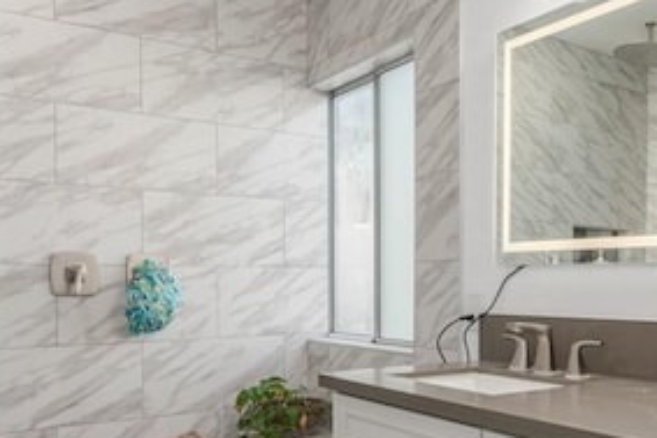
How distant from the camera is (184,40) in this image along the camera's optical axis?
308cm

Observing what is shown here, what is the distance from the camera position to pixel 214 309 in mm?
3034

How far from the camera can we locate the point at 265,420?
284 centimetres

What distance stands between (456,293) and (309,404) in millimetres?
1039

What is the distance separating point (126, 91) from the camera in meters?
2.95

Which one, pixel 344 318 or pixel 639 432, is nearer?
pixel 639 432

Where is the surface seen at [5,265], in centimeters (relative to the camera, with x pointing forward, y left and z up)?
(270, 115, -18)

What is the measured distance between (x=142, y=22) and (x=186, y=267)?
1.00 metres

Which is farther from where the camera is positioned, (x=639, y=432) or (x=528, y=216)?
(x=528, y=216)

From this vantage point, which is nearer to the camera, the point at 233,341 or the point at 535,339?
the point at 535,339

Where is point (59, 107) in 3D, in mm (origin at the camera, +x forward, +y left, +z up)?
(2831, 986, 401)

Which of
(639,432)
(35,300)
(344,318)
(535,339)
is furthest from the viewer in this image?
(344,318)

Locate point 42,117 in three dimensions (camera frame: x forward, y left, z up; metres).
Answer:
(2.80, 1.03, 0.36)

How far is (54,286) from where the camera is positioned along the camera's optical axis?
2736mm

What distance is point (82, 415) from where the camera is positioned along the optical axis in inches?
109

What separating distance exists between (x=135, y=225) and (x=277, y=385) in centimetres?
86

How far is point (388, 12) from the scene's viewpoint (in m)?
2.71

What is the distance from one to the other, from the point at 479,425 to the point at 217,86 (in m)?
2.20

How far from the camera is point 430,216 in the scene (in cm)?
241

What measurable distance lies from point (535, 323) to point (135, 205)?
1.71 metres

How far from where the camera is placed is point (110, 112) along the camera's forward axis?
9.57 ft

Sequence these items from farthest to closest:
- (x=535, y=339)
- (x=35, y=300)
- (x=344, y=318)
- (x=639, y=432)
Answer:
(x=344, y=318) → (x=35, y=300) → (x=535, y=339) → (x=639, y=432)

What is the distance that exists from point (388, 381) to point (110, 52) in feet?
6.22
